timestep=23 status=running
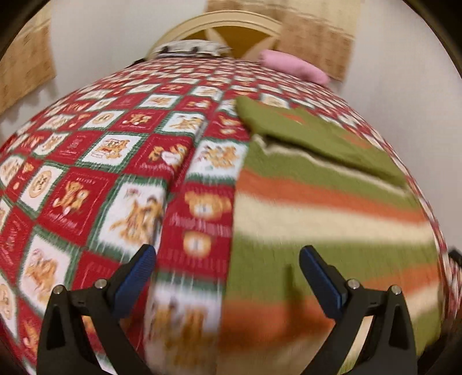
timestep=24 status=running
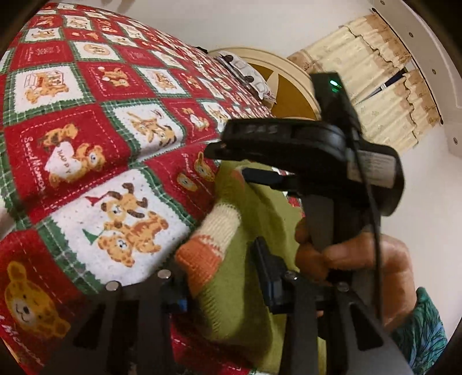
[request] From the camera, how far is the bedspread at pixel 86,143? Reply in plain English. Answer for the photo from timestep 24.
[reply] It's 9.2cm away.
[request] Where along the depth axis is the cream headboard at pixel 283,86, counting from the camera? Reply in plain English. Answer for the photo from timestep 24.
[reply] I'd estimate 134.1cm.
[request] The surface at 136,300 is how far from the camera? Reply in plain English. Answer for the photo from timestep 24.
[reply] Close to 5.9cm.
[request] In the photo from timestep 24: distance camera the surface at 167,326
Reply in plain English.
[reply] About 5.1cm.
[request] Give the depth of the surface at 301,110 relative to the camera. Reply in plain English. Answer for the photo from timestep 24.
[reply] About 138.5cm from the camera.
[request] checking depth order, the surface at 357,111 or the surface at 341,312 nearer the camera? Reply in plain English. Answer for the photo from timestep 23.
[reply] The surface at 341,312 is closest.
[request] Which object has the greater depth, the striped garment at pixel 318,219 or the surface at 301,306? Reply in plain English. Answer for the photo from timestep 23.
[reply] the striped garment at pixel 318,219
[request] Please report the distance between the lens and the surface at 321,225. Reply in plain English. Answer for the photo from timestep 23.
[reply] The depth is 15.0cm.
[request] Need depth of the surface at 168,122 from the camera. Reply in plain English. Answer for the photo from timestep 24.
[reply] Approximately 18.2cm.
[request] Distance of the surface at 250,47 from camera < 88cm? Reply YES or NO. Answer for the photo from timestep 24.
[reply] NO.
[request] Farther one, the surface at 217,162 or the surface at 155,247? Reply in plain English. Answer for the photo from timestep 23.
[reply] The surface at 217,162, I'd say.
